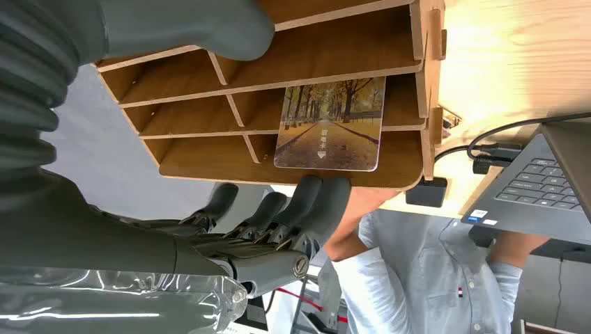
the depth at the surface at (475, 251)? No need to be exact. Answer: 58 centimetres
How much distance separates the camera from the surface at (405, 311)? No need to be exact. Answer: 49 centimetres
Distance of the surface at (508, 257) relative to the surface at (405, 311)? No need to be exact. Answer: 24 centimetres
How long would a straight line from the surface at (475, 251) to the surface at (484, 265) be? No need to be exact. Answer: 3 centimetres
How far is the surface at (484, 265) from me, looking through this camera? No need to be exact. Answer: 57 centimetres
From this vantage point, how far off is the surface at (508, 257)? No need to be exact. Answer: 57 centimetres
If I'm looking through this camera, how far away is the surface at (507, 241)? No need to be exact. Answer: 57 centimetres
